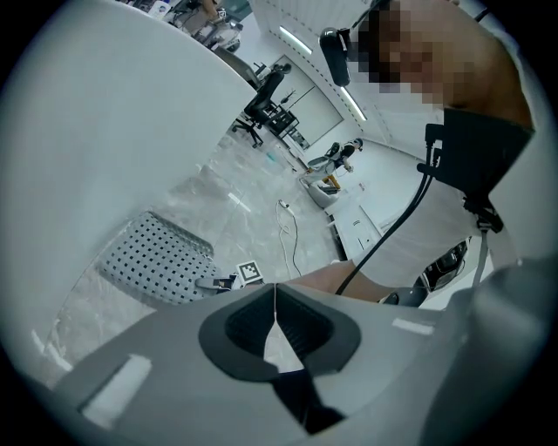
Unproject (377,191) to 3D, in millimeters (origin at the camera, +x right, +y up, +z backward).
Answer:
(2284, 694, -2539)

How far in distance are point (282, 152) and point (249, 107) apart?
221.9 cm

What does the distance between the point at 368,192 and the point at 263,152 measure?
252.1 centimetres

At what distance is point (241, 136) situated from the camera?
65.30 inches

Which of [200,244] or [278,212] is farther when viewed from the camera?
[278,212]

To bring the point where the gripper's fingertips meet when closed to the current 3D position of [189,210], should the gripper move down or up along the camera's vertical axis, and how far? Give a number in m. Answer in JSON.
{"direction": "up", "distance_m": 0.108}

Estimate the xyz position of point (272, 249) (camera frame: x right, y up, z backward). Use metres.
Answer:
(-0.028, -0.189, -0.876)

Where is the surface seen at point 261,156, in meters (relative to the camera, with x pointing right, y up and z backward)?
(-0.216, 0.968, -1.828)

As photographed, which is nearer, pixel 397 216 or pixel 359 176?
pixel 397 216

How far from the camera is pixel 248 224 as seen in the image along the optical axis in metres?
0.833

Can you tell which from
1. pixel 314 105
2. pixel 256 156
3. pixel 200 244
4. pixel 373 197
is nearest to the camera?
pixel 200 244

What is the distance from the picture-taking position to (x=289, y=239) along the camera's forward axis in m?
1.118

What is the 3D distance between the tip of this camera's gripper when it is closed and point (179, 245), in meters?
0.469

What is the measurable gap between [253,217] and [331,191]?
8.415 ft

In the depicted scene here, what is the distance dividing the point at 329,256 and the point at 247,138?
2.102m

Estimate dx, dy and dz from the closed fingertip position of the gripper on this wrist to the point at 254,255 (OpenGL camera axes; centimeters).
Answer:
(-13.5, -14.0, -61.7)

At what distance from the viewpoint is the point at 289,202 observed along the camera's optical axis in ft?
5.228

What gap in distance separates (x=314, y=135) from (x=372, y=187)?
3.201m

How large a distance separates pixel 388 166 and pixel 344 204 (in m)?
1.549

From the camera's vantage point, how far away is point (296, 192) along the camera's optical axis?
2075 mm

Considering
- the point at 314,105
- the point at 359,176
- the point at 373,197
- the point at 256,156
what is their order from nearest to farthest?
the point at 256,156 → the point at 373,197 → the point at 359,176 → the point at 314,105

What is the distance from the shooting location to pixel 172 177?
0.460 m

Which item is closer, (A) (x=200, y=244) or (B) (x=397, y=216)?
(A) (x=200, y=244)

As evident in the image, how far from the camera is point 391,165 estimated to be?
100.15 inches

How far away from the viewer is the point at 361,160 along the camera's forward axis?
3451 millimetres

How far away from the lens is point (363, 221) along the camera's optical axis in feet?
6.362

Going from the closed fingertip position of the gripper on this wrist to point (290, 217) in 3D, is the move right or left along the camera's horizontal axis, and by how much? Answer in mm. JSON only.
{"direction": "right", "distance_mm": 141}
